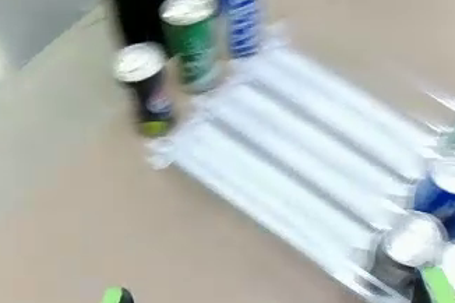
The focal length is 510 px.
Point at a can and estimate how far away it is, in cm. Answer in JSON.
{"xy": [187, 11], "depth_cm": 54.3}
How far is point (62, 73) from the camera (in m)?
1.827
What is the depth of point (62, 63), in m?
1.852
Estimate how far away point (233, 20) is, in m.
0.609
